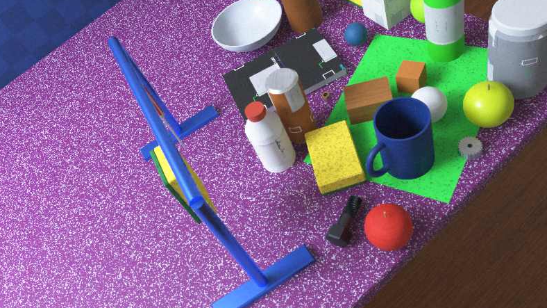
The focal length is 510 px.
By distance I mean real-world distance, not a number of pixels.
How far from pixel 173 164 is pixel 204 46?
57.4cm

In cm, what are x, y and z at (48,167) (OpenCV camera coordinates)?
(-45.5, 2.8, 102.1)

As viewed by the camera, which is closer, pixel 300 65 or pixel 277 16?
pixel 300 65

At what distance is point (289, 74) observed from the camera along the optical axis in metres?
0.770

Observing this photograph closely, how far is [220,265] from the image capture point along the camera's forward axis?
768mm

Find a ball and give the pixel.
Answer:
[355,34]

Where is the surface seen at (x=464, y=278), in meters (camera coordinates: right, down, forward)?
(0.562, 0.367, 1.500)

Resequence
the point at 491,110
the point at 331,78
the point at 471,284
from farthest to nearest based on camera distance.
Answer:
1. the point at 471,284
2. the point at 331,78
3. the point at 491,110

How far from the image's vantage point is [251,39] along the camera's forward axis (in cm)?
105.6

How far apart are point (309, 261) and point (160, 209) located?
0.295 meters

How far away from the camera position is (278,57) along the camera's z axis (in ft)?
3.212

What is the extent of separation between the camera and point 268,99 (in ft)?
3.019

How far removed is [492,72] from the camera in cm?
76.6

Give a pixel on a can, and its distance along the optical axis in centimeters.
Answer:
(291, 103), 77.6 centimeters

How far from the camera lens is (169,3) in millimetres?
1240

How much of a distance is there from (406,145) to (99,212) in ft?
1.807

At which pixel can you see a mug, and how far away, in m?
(406, 151), 0.700 m

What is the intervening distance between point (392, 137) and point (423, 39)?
0.235m

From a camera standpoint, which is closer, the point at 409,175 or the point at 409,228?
the point at 409,228

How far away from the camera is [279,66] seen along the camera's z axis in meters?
0.963

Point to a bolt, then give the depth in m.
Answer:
(344, 223), 0.718 m
